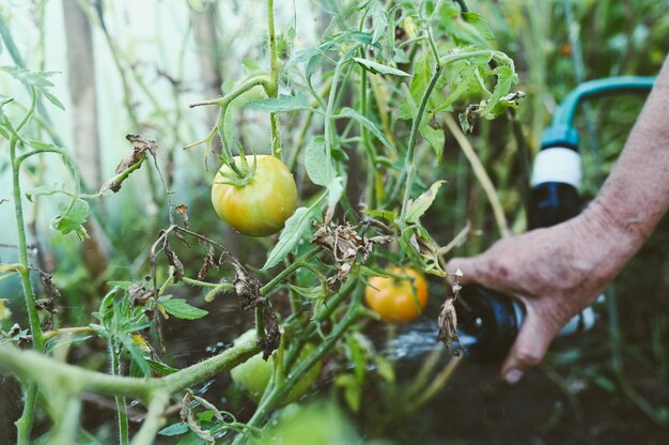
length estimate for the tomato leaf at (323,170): 49 mm
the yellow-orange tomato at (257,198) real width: 64 mm
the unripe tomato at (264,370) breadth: 70 mm
